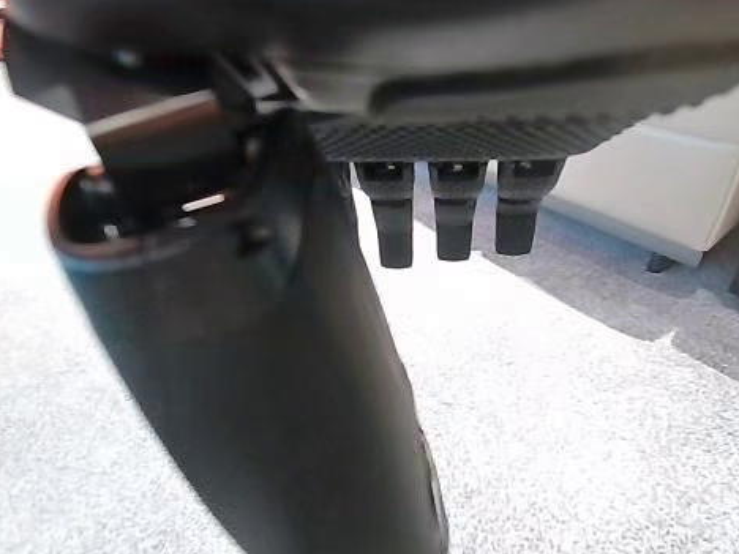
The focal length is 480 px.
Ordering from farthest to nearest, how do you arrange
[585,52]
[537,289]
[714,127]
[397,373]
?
[537,289]
[714,127]
[397,373]
[585,52]

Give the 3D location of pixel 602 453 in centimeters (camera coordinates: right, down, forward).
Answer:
(24.4, 18.5, 47.2)

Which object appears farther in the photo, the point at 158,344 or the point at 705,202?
the point at 705,202

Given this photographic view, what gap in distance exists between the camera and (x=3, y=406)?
0.666 m

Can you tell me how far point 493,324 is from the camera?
65.9 centimetres

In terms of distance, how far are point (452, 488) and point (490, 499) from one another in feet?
0.128

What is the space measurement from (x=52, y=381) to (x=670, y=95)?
0.811m

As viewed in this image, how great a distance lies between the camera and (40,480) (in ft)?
1.815

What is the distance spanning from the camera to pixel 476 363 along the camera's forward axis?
60.2 cm

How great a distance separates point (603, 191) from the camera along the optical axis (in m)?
0.653

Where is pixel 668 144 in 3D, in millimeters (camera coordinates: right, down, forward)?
(364, -162, 551)

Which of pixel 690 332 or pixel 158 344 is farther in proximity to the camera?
pixel 690 332

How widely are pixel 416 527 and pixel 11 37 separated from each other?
8.0 centimetres

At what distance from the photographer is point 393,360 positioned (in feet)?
0.229

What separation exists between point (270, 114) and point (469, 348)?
60.2cm

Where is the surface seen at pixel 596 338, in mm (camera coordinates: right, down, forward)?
(303, 82, 606)

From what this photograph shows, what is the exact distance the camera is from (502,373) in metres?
0.583

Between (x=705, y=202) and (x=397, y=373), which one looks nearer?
(x=397, y=373)

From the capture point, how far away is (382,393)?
2.54 inches

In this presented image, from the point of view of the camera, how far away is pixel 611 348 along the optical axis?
23.19 inches

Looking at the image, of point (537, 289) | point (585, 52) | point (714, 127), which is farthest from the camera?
point (537, 289)

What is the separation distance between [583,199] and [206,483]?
726 mm

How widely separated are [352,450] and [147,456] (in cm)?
57.9
